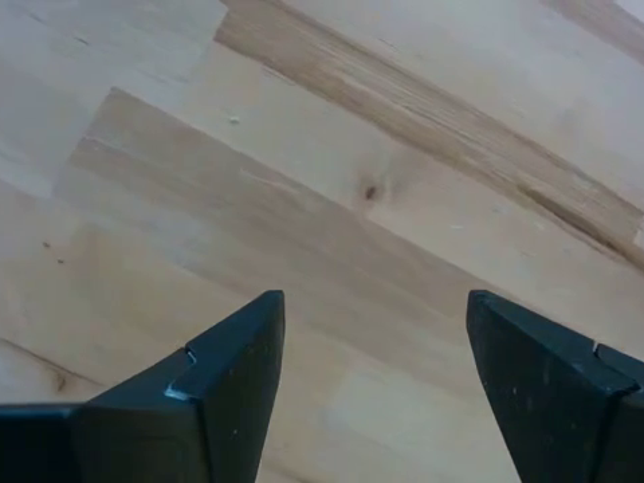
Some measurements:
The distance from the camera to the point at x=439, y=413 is 16.3cm.
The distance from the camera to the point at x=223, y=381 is 6.7cm.
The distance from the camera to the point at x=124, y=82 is 14.8cm.
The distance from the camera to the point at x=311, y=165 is 15.7cm.
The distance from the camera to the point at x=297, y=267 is 15.6cm.
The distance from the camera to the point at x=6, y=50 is 14.3cm.
